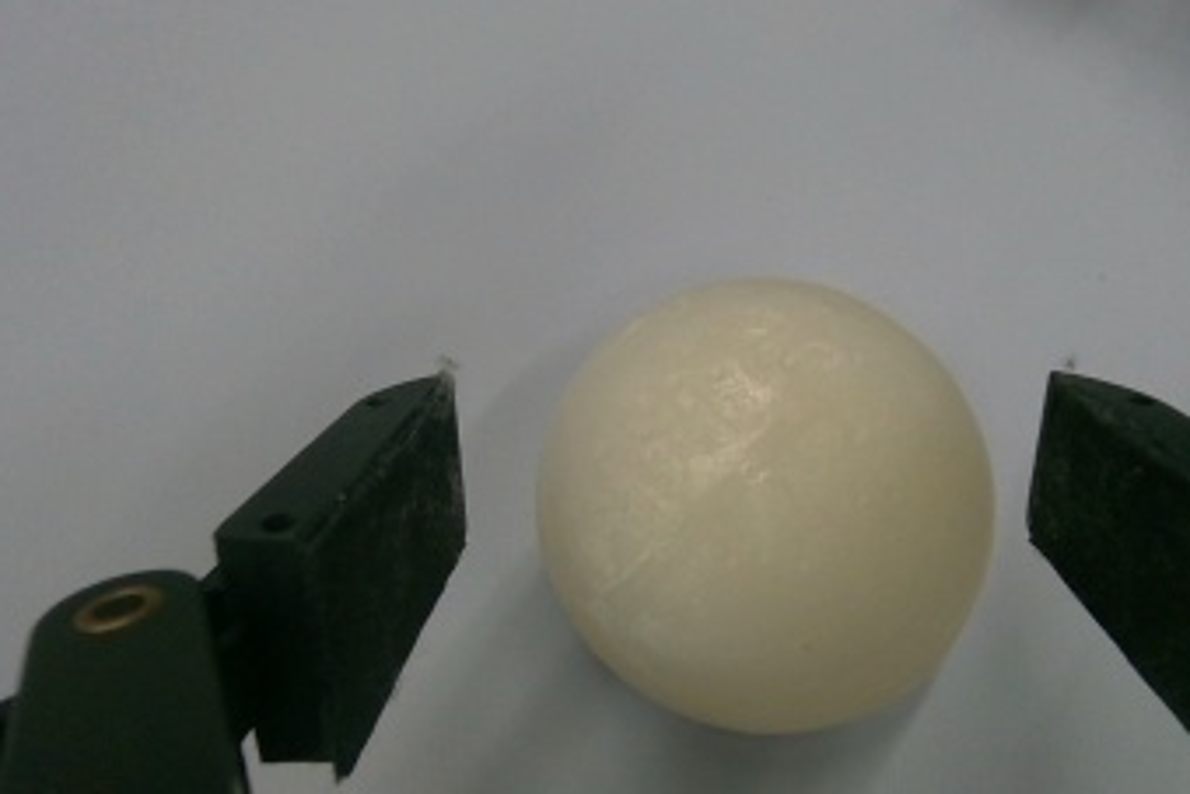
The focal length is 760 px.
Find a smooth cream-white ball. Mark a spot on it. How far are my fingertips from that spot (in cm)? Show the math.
Where the fingertips would meet: pixel (733, 425), depth ~ 11.4 cm
Smooth cream-white ball: pixel (768, 484), depth ~ 10.4 cm
Forward = object depth - fingertip depth = 10.4 - 11.4 = -1.0 cm
Right of the fingertips ~ 0.4 cm
Down from the fingertips ~ 0.7 cm
Straight-line distance = sqrt(forward**2 + right**2 + down**2) = sqrt((-1.0)**2 + 0.4**2 + 0.7**2) = 1.3 cm
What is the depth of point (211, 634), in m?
0.060
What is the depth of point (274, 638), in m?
0.065
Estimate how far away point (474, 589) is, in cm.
13.1
